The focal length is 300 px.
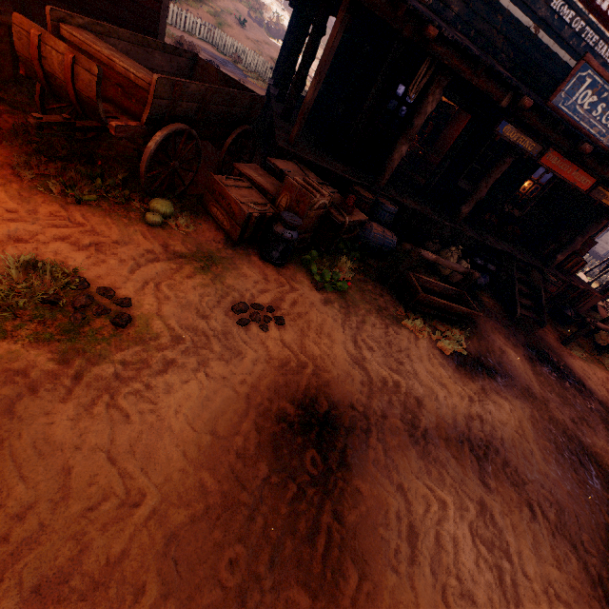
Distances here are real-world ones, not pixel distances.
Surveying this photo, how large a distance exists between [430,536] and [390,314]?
3.23 m

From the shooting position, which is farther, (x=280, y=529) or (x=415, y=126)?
(x=415, y=126)

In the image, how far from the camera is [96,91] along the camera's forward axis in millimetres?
3270

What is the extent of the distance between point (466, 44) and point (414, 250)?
3632mm

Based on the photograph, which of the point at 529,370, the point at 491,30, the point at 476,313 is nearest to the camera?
the point at 476,313

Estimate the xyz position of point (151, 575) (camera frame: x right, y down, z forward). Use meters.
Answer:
(-0.92, 1.62, 1.83)

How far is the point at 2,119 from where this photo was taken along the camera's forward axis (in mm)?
4430

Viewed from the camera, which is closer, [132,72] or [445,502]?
[445,502]

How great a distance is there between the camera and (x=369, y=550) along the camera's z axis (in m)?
2.47

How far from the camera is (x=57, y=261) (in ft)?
10.2

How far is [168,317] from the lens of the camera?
3232mm

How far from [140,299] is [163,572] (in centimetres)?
234

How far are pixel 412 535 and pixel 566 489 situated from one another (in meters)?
2.88

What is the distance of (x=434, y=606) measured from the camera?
2.38m

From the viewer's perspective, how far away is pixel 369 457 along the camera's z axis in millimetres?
3074

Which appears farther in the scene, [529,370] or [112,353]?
[529,370]

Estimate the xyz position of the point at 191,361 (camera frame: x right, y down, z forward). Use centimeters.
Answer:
(-110, 55, 296)

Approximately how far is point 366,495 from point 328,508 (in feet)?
1.48

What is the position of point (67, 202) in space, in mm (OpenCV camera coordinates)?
(-2942, -1268, 3773)

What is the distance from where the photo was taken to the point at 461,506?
3143 millimetres

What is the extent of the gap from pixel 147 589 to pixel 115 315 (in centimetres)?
215

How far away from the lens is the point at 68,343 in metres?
2.56

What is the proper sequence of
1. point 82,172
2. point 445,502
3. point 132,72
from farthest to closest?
1. point 82,172
2. point 132,72
3. point 445,502
